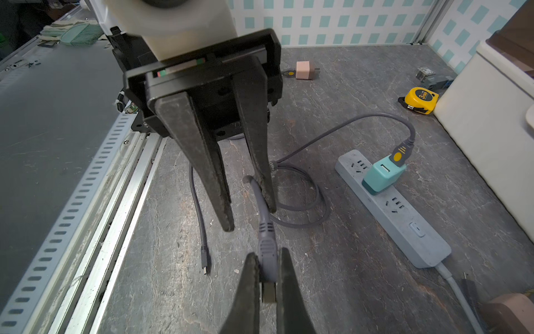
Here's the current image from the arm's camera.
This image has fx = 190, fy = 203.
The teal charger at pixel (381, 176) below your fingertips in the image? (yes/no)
No.
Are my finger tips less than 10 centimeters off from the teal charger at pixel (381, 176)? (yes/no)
No
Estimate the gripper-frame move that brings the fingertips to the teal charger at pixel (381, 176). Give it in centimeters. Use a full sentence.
Measured from the fingertips in the gripper frame, the teal charger at pixel (381, 176) lies 15.4 centimeters right, 3.9 centimeters down and 15.1 centimeters forward.
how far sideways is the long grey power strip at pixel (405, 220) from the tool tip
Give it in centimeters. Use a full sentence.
Taken left-right from the claw, the long grey power strip at pixel (405, 220) is located 19.3 centimeters right.
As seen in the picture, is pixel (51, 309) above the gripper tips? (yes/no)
No.
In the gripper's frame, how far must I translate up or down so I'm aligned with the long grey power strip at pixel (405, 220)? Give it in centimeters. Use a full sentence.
The up/down offset of the long grey power strip at pixel (405, 220) from the tool axis, in the end effector's frame, is 9.3 centimeters down.
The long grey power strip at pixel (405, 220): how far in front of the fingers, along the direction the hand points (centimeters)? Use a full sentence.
Along the gripper's pointing direction, the long grey power strip at pixel (405, 220) lies ahead of the fingertips by 13.5 centimeters.
